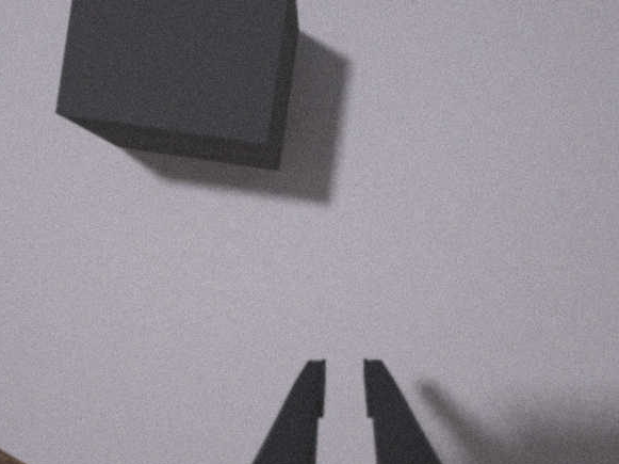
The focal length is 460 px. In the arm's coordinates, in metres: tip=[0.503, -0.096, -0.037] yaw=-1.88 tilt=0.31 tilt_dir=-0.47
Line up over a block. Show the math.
Block: pixel (182, 76)
Spot straight below the gripper: (337, 336)
Gap right in the picture ≈ -0.049 m
Gap up in the picture ≈ 0.091 m
Picture right, in the arm's axes = (cos(yaw), sin(yaw)) = (cos(-1.88), sin(-1.88)) = (-0.304, -0.953)
Picture up, in the arm's axes = (-sin(yaw), cos(yaw)) = (0.953, -0.304)
Move = gap right · picture right + gap up · picture up = -0.049 · (-0.304, -0.953) + 0.091 · (0.953, -0.304) = (0.102, 0.019) m
Goal = tip + move = (0.503, -0.096) + (0.102, 0.019) = (0.605, -0.077) m
Distance to move = √(0.102² + 0.019²) = 0.104 m
Lined up already (within 0.02 m)? 0.104 ≥ 0.02, so no
